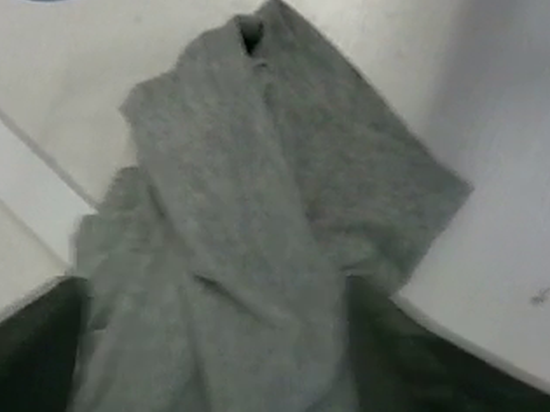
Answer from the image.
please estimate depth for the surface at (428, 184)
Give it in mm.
That's 333 mm.
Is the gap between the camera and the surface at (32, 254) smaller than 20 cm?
no
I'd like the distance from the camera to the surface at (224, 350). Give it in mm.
Maybe 264 mm.
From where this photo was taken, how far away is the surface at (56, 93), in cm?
About 33.8 cm from the camera.
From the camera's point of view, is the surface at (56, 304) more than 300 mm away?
no
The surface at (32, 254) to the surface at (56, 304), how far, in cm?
Straight line: 23.0 cm.
